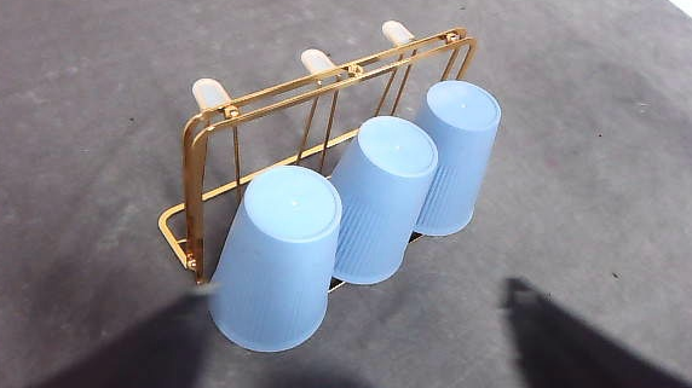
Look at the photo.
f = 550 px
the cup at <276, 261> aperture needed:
0.067 meters
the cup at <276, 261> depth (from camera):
0.307 meters
